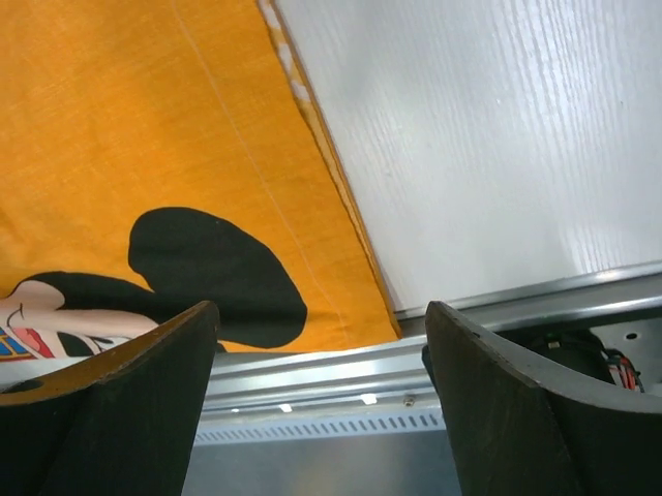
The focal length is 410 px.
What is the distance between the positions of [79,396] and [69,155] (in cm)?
29.0

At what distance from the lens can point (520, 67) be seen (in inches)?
8.26

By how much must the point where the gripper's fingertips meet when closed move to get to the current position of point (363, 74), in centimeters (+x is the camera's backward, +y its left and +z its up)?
(-7.8, -2.2, 12.0)

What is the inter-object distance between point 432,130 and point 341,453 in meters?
0.380

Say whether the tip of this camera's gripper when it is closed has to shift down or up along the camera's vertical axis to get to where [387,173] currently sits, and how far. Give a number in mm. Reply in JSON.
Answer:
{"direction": "up", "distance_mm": 70}

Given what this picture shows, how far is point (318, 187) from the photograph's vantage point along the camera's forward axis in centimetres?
27.1

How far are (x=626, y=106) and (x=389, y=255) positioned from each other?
0.162 metres

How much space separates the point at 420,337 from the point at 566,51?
22.2 cm

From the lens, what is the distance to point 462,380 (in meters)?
0.109

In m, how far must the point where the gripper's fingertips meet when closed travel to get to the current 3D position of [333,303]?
0.182

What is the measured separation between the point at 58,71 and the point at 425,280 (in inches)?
11.24

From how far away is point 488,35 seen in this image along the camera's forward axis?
204 mm

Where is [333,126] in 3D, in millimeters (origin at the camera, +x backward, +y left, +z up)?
(-248, -2, 76)

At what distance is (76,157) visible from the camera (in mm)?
295

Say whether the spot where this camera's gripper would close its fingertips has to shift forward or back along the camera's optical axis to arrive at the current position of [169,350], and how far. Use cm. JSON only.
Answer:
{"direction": "back", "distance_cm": 4.9}

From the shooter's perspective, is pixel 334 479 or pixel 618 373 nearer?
pixel 618 373

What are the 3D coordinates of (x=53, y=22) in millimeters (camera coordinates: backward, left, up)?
(-241, 167, 138)

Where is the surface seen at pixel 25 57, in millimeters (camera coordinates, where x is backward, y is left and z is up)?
(-257, 196, 125)

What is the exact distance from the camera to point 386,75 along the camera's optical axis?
0.225 m

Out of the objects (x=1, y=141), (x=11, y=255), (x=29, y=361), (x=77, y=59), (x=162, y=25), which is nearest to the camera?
(x=162, y=25)

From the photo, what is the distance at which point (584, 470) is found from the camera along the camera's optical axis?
0.197ft

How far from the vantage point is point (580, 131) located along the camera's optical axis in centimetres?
22.2

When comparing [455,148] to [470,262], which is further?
[470,262]

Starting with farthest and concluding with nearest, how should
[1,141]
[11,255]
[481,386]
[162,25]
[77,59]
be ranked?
1. [11,255]
2. [1,141]
3. [77,59]
4. [162,25]
5. [481,386]

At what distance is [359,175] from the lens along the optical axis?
263mm

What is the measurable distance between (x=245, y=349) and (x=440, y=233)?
214 millimetres

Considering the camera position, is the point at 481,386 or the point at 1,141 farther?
the point at 1,141
